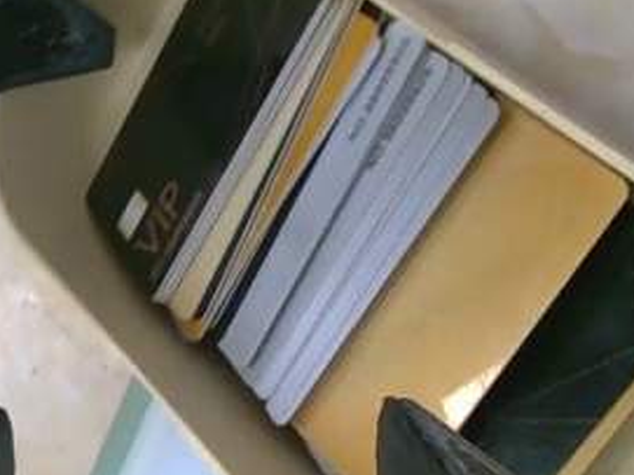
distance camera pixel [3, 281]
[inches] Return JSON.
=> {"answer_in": 12.7}
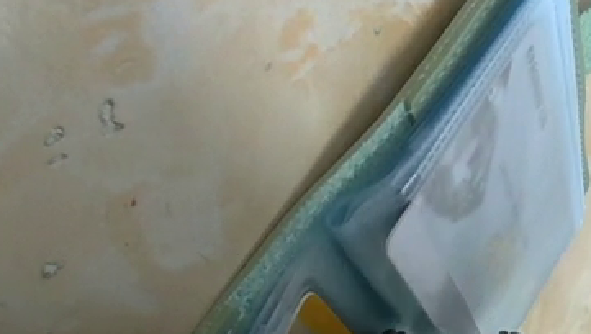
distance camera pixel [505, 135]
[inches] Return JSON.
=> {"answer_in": 5.6}
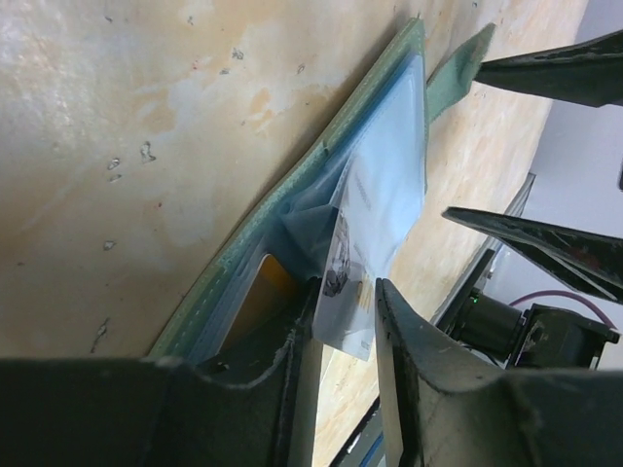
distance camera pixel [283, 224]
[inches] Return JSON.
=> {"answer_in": 4.7}
